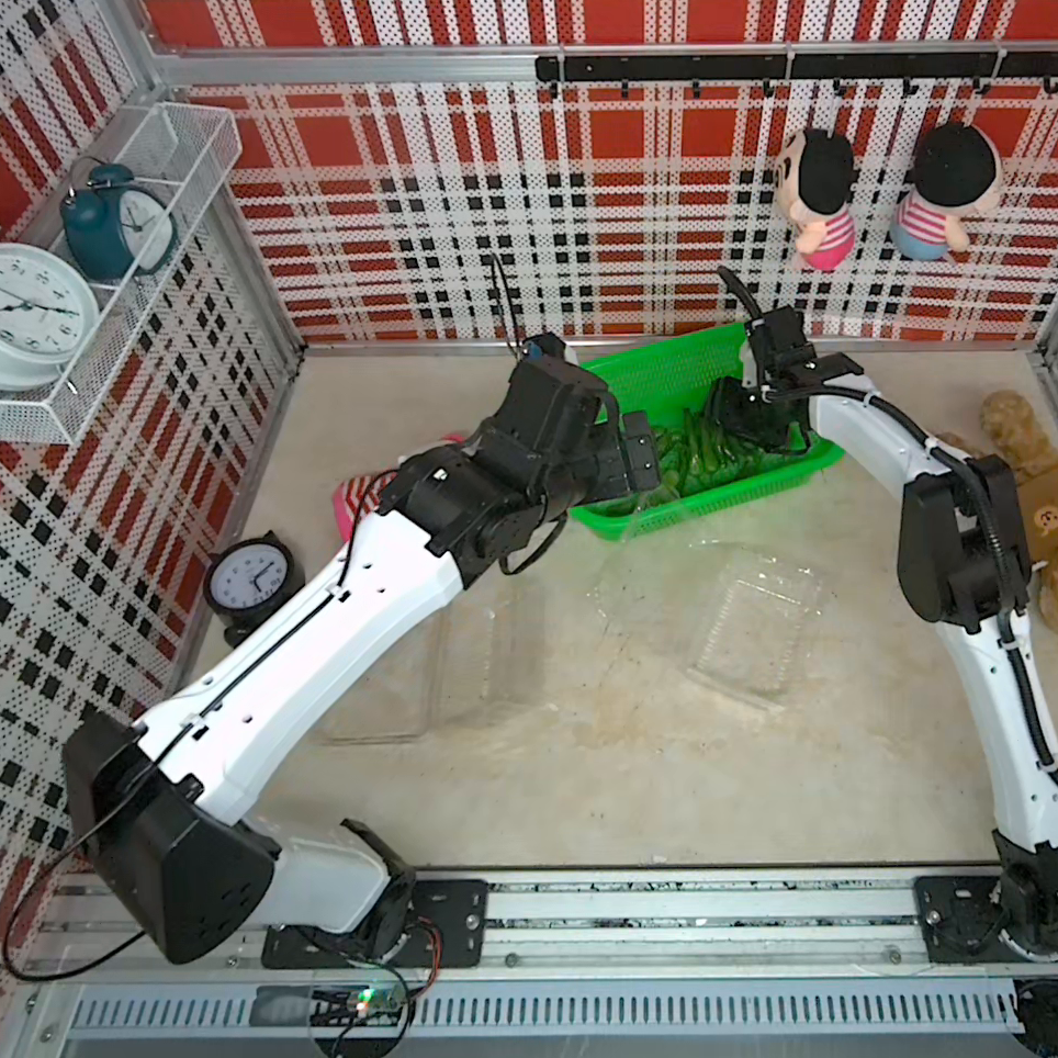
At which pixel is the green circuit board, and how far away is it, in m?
(358, 1005), 0.704 m
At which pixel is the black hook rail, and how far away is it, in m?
(690, 69), 0.898 m
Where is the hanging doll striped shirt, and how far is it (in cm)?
(956, 171), 94.0 cm
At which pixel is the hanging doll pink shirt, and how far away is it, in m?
(815, 167), 0.966 m
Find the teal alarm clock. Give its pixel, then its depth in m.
(116, 228), 0.723 m
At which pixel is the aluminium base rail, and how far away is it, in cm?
(573, 970), 73.5 cm
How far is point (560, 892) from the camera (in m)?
0.78
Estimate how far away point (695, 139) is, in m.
1.02
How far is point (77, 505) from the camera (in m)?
0.81
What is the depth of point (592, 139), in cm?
101.9
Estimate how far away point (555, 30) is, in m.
0.91
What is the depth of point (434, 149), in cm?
102.6
